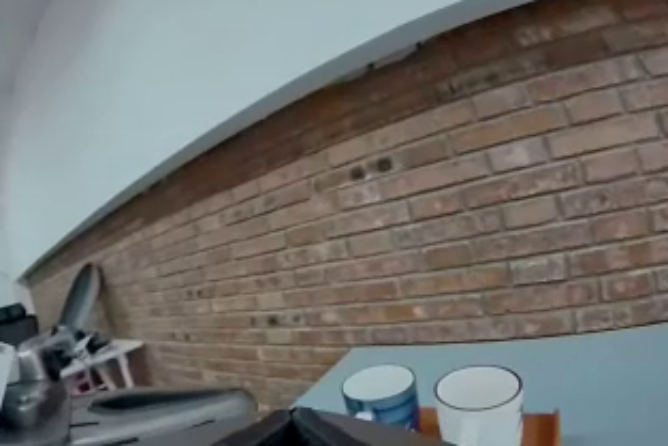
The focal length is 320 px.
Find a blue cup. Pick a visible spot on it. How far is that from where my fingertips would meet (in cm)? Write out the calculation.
Where the fingertips would meet: at (269, 411), depth ≈ 10.7 cm
Blue cup: at (378, 397), depth ≈ 29.2 cm
Forward = object depth − fingertip depth = 29.2 − 10.7 = 18.5 cm
Right of the fingertips ≈ 9.3 cm
Down from the fingertips ≈ 8.1 cm
Distance = √(forward² + right² + down²) = √(18.5² + 9.3² + 8.1²) = 22.2 cm
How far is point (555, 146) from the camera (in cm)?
49.6
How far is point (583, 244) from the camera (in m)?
0.496
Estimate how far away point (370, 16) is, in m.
0.524
